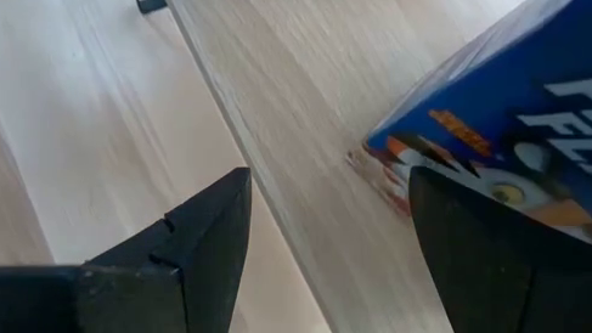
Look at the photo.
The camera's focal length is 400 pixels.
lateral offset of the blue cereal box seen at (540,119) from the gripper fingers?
3.2 cm right
